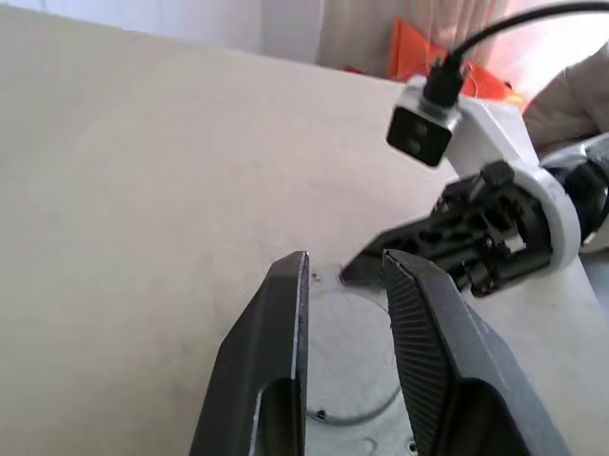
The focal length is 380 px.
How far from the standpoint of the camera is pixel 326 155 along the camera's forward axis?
1.092 ft

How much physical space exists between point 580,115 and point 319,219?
34.38 inches

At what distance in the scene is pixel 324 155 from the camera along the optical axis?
0.33 metres

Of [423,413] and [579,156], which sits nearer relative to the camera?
[423,413]

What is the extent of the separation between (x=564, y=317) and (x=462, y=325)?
234mm

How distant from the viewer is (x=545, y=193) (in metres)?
0.17

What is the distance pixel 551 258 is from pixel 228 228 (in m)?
0.19

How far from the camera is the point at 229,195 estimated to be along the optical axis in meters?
0.28

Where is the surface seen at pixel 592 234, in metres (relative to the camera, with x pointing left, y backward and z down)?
(-0.143, -0.186, 0.002)

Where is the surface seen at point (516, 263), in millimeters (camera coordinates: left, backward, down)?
(-95, -169, 15)

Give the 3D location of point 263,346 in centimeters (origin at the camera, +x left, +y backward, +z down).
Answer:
(0.7, -6.3, 1.9)

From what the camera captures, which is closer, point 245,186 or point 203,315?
point 203,315

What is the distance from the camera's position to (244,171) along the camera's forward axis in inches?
11.99

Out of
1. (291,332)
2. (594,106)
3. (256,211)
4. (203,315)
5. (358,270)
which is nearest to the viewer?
(291,332)

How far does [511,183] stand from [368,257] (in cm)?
7.6

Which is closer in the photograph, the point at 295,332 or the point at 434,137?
the point at 295,332

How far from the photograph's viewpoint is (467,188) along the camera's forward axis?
17.9 centimetres

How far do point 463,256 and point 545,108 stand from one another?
919 millimetres

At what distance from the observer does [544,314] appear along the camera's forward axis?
9.62 inches

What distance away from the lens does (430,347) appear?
0.07 metres

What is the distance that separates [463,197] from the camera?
0.18 meters

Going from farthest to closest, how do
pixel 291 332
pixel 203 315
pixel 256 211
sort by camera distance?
pixel 256 211, pixel 203 315, pixel 291 332

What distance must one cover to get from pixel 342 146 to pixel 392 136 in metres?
0.13
